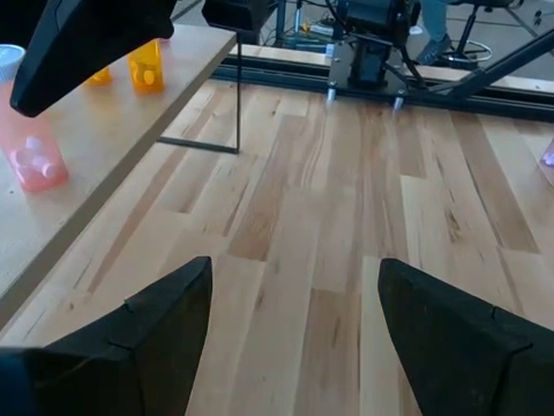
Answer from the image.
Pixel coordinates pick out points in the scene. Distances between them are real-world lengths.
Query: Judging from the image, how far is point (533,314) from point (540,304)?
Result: 0.016m
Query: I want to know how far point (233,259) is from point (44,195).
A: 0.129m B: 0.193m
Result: B
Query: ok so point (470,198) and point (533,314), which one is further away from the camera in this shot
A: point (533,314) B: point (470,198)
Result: B
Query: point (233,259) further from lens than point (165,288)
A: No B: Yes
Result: B
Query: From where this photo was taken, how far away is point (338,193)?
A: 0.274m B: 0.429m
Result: B
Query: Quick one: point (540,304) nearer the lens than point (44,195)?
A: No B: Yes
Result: A
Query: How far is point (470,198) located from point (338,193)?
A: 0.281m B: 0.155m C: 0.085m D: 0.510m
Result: B
